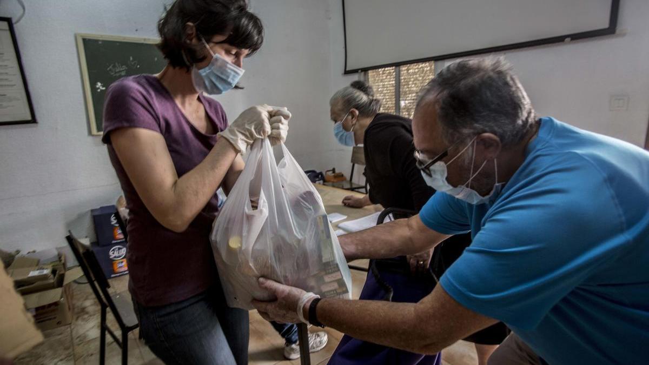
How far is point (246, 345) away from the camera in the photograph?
1.02 m

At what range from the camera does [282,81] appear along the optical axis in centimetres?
407

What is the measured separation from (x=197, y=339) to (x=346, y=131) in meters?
1.55

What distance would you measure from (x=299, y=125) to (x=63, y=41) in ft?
8.08

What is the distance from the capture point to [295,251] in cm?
82

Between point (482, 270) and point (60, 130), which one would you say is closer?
point (482, 270)

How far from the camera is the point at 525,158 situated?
75 centimetres

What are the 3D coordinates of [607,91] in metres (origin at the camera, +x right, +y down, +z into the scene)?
(2.07, -0.66, 2.39)

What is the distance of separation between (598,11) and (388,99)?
2099 millimetres

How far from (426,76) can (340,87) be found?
1229 mm

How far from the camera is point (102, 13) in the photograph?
2764 millimetres

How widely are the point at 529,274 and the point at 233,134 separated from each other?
0.69 meters

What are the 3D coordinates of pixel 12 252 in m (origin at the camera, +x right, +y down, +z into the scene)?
(-2.30, 0.52, 2.41)

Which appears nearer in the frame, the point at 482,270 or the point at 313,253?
the point at 482,270

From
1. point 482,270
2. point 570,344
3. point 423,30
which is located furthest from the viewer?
point 423,30

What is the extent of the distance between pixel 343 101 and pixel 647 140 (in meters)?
2.14

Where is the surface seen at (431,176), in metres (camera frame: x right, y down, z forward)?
(0.29, -0.02, 0.88)

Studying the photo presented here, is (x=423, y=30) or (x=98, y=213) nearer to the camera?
(x=98, y=213)

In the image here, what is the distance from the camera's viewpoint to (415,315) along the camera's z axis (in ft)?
2.34

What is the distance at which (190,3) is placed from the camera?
778 millimetres

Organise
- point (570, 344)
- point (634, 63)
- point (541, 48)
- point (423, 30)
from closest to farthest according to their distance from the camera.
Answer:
point (570, 344), point (634, 63), point (541, 48), point (423, 30)

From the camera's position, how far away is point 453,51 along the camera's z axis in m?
3.21

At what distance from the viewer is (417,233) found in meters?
1.16
